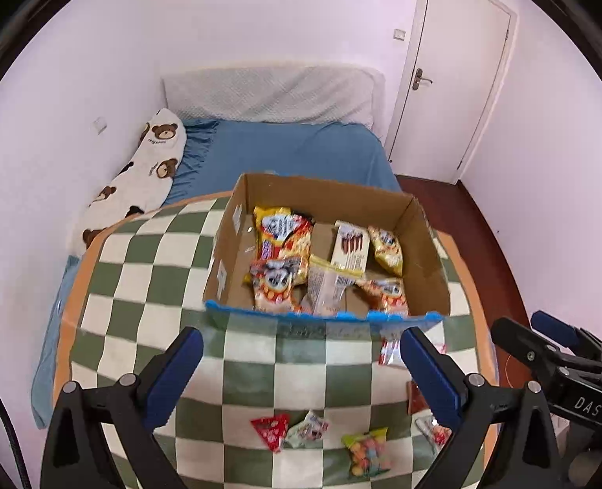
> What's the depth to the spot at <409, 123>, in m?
1.7 m
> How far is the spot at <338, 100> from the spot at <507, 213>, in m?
1.7 m
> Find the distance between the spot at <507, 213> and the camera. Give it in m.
1.5 m
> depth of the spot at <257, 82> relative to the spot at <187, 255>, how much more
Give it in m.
0.9 m
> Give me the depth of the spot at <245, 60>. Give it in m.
1.3 m
